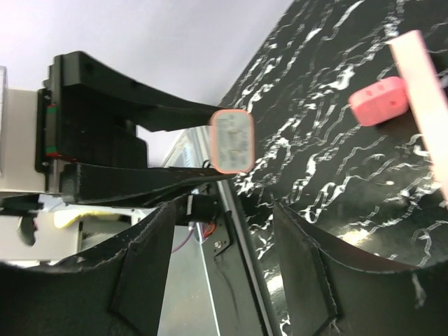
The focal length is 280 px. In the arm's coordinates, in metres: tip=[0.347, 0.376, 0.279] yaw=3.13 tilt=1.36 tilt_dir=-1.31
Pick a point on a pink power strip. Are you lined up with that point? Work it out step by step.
Pink power strip: at (427, 97)
Spot straight below the gripper: (415, 238)
Offset right in the picture ≈ 0.058 m
Offset up in the picture ≈ 0.133 m
Picture right, in the arm's axes = (cos(yaw), sin(yaw)) = (cos(3.13), sin(3.13)) = (-1.000, 0.012)
Picture up, in the arm's axes = (-sin(yaw), cos(yaw)) = (-0.012, -1.000)
Move = offset right × picture right + offset up × picture up = 0.058 × (-1.000, 0.012) + 0.133 × (-0.012, -1.000) = (-0.060, -0.132) m
Goal = tip + move = (0.347, 0.376) + (-0.060, -0.132) = (0.287, 0.244) m
Length of the move = √((-0.060)² + (-0.132)²) = 0.145 m
Lined up (within 0.02 m)? 0.145 ≥ 0.02, so no
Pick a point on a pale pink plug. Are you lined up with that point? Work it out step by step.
Pale pink plug: at (380, 101)
Spot straight below the gripper: (415, 238)
Offset right in the picture ≈ 0.018 m, ignoring height (the point only appears left of the landing spot because of the viewpoint)
Offset up in the picture ≈ 0.145 m
Picture right, in the arm's axes = (cos(yaw), sin(yaw)) = (cos(3.13), sin(3.13)) = (-1.000, 0.012)
Picture up, in the arm's axes = (-sin(yaw), cos(yaw)) = (-0.012, -1.000)
Move = offset right × picture right + offset up × picture up = 0.018 × (-1.000, 0.012) + 0.145 × (-0.012, -1.000) = (-0.020, -0.145) m
Goal = tip + move = (0.347, 0.376) + (-0.020, -0.145) = (0.327, 0.231) m
Length of the move = √((-0.020)² + (-0.145)²) = 0.146 m
Lined up (within 0.02 m)? 0.146 ≥ 0.02, so no
